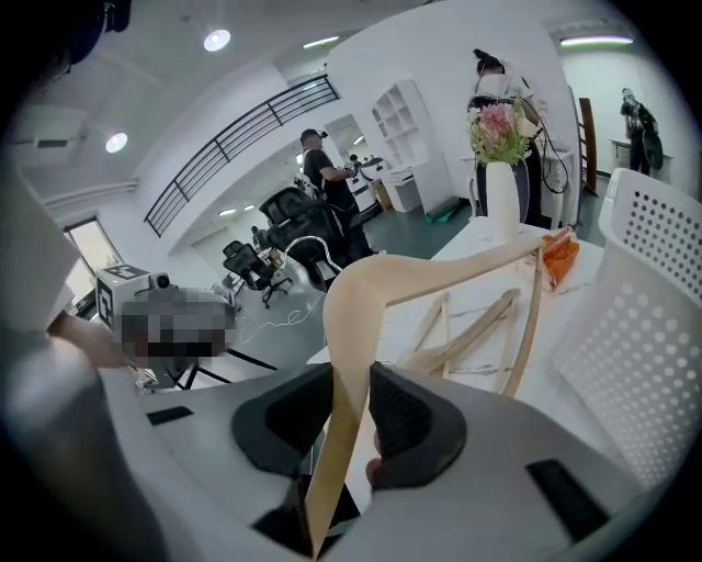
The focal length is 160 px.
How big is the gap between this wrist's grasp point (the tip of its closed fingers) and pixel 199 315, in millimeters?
142

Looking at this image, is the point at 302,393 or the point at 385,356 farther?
the point at 385,356

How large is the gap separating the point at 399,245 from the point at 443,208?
857mm

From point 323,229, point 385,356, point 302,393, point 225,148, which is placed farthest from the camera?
point 225,148

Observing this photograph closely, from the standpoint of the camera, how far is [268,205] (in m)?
0.842

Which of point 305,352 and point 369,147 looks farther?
point 369,147

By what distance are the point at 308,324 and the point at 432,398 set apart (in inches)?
72.85

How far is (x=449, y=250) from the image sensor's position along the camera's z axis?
41.9 centimetres

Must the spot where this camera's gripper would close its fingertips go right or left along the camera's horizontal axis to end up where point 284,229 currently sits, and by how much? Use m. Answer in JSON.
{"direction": "left", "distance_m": 0.403}

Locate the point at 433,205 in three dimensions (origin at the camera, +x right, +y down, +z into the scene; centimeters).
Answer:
(118.2, -112.6, 214.3)

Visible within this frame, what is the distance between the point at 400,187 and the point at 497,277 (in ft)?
8.776

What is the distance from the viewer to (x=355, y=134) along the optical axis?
10.803ft

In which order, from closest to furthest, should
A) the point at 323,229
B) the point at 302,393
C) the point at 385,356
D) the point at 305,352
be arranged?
the point at 302,393, the point at 385,356, the point at 323,229, the point at 305,352

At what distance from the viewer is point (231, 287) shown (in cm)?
405.4

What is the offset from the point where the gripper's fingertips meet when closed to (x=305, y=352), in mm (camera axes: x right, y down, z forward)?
(-443, 616, 1395)

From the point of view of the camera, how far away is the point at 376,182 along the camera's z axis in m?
2.995

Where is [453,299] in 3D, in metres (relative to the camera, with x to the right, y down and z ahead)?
(0.210, 0.033, 0.313)

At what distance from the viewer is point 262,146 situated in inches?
113.32

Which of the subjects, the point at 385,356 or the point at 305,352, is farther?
the point at 305,352

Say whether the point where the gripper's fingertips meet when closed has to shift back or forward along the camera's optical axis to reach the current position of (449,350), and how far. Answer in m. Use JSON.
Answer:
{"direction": "forward", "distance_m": 0.141}

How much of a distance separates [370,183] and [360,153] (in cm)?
128.6

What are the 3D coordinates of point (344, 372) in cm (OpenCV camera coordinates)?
(-0.5, 6.1, 10.6)

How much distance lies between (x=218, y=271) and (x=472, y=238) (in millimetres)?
5549

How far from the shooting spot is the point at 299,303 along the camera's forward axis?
2195mm

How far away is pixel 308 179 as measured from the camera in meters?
1.433

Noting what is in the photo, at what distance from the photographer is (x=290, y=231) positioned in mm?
956

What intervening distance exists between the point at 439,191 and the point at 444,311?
8.115 ft
